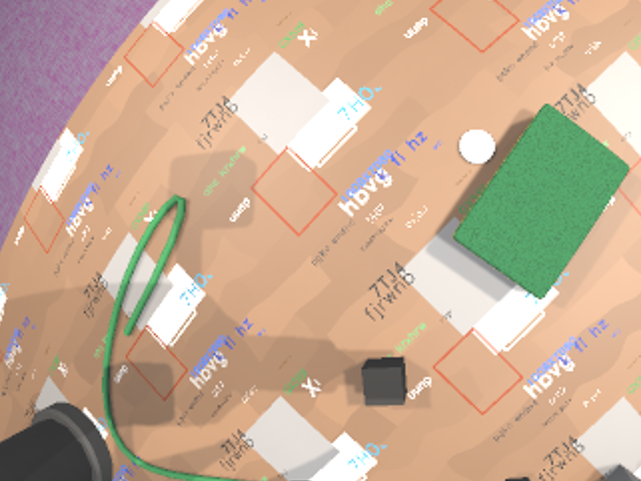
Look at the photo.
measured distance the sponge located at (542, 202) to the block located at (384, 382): 13 centimetres.
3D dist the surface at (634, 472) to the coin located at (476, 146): 24 centimetres.
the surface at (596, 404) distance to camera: 23 centimetres.
